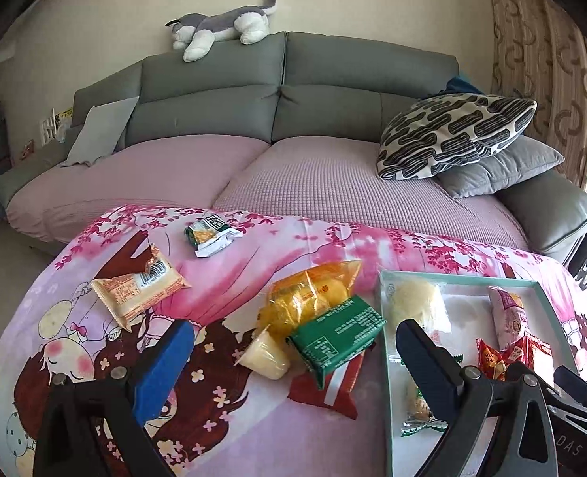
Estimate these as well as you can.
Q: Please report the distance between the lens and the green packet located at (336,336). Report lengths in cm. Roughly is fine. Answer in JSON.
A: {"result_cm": 17}
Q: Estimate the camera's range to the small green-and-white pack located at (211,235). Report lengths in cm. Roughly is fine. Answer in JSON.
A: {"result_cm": 30}
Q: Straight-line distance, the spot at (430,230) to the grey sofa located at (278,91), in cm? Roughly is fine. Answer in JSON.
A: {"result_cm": 81}
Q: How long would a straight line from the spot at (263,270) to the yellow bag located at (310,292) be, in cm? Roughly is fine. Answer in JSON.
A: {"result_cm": 10}
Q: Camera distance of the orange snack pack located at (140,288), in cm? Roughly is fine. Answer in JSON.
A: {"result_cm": 20}
